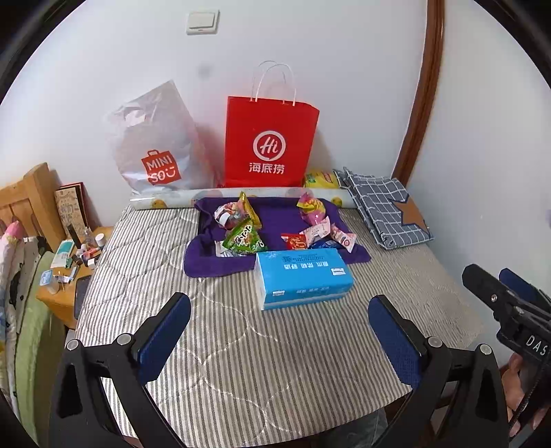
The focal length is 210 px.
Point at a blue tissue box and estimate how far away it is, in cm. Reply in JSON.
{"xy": [288, 277], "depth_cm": 32.4}
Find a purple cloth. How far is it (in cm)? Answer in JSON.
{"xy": [278, 213], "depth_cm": 54.5}
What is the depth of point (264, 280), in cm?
31.4
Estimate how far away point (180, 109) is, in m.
0.382
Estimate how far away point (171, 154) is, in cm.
42.9
